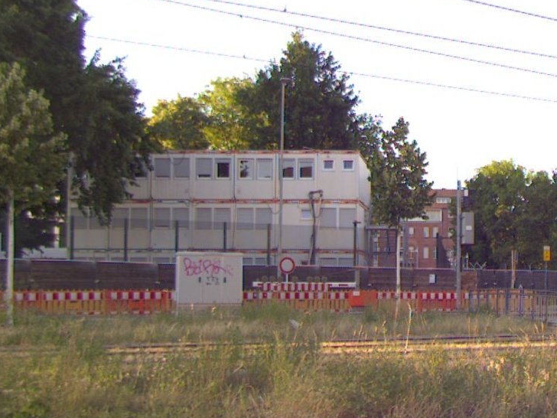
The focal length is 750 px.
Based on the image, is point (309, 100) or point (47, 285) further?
point (309, 100)

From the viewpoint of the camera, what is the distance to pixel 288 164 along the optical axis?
51545 millimetres

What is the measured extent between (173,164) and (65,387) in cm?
3951

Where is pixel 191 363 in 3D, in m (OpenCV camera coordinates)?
(-0.96, 1.72, 9.05)

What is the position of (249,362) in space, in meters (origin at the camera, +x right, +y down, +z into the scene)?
(-0.32, 1.71, 8.91)

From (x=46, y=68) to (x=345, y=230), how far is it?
17.0 m

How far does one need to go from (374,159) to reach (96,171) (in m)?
21.3

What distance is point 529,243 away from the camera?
68.0 meters

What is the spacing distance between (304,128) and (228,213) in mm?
10580

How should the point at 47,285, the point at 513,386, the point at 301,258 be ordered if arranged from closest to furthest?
the point at 513,386
the point at 47,285
the point at 301,258

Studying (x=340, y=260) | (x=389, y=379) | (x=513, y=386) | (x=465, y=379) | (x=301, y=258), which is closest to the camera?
(x=389, y=379)

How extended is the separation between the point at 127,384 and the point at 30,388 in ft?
4.33

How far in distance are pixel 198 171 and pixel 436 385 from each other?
132ft

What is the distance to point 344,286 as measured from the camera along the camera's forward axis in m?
32.9

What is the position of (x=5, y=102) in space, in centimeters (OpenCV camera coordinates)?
(-637, -242, 2043)

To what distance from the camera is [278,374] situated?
23.3ft

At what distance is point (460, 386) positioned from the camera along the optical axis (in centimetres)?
689

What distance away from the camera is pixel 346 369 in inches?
274

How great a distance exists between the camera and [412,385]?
6.96 meters

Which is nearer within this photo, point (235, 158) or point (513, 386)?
point (513, 386)

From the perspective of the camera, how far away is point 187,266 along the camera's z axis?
27.0 metres

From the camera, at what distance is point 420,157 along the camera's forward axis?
22446mm

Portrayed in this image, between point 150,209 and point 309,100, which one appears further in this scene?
point 309,100
